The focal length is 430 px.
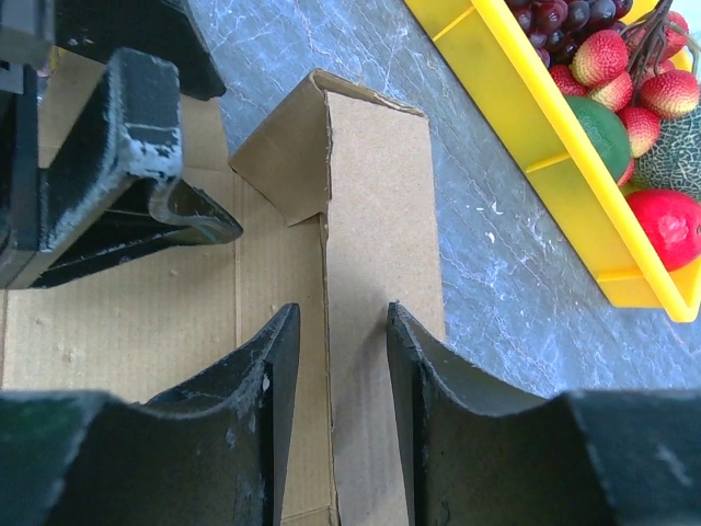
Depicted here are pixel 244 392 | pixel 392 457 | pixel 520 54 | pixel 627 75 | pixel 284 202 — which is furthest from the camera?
pixel 627 75

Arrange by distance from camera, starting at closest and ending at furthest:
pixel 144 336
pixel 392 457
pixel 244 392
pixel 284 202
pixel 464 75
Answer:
pixel 244 392 < pixel 392 457 < pixel 144 336 < pixel 284 202 < pixel 464 75

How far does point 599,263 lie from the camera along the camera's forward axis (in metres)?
0.367

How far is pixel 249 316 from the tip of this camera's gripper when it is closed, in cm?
8.1

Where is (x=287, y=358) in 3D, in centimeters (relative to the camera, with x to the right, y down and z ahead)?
(-1.7, 2.7, 12.0)

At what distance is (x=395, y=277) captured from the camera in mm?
156

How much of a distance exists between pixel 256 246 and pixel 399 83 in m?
0.158

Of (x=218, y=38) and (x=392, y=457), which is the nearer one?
(x=392, y=457)

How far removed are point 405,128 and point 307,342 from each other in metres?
0.122

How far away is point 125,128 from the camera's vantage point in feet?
0.231

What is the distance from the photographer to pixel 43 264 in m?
0.110

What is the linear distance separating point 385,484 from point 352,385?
36mm

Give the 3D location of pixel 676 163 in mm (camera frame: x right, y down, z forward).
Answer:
(289, -88, 374)

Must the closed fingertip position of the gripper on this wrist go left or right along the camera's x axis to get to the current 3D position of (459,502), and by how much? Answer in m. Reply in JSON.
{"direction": "right", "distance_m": 0.020}

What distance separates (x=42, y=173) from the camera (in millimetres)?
102

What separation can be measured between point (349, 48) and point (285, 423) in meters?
0.242

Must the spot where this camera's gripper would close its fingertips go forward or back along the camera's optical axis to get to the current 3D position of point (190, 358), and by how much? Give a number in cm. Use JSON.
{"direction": "forward", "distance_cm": 4.8}

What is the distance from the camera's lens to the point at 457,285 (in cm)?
29.7

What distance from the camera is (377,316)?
0.494ft

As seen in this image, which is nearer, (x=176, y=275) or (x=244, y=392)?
(x=244, y=392)

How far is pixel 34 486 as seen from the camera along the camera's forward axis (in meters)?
0.030

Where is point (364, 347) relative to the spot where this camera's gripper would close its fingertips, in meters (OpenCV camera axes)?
(0.008, 0.010, -0.003)

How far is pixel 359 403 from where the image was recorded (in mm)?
142

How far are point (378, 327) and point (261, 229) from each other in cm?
10.2

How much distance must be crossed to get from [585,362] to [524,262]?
112 millimetres

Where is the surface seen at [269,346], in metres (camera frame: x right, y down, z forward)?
(-0.019, 0.020, 0.105)

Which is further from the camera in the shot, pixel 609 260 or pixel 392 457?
pixel 609 260
